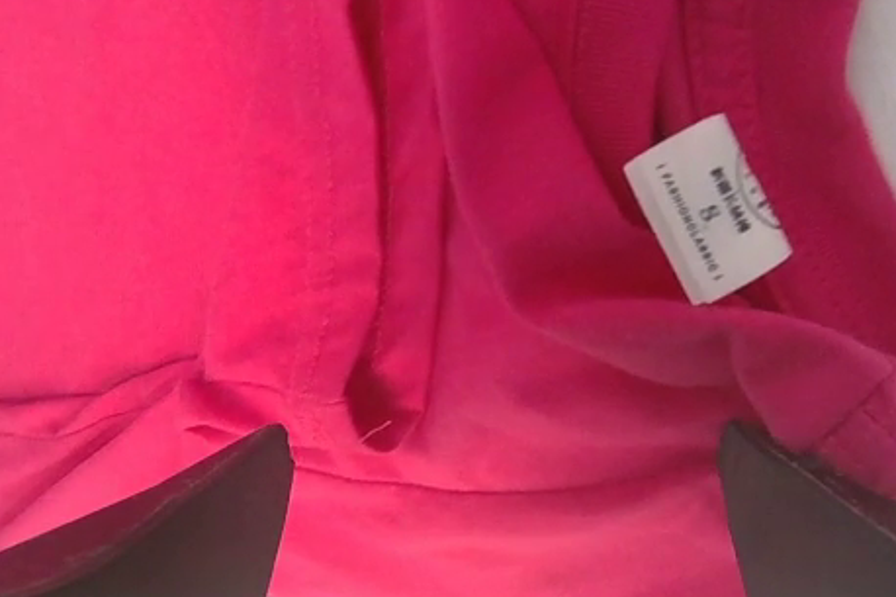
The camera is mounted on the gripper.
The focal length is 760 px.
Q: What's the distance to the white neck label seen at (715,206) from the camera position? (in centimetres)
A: The estimated depth of the white neck label seen at (715,206) from the camera is 11.9 centimetres.
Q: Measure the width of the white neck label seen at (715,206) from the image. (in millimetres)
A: The physical width of the white neck label seen at (715,206) comes out to 18 millimetres.
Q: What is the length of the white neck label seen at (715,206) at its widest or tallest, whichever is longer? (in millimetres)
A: Physically, the white neck label seen at (715,206) is about 26 millimetres in length.
